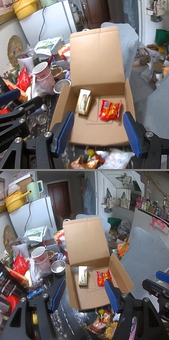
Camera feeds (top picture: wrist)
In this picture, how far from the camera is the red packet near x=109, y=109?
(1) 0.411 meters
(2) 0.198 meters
1
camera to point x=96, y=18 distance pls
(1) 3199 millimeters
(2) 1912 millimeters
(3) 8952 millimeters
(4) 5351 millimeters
1
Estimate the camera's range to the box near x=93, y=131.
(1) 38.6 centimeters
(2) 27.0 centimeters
1
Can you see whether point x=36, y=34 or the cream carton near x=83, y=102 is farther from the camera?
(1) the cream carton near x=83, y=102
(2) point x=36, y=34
2
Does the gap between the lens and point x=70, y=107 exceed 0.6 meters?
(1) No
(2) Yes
1
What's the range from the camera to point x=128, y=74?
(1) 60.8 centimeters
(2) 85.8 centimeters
1
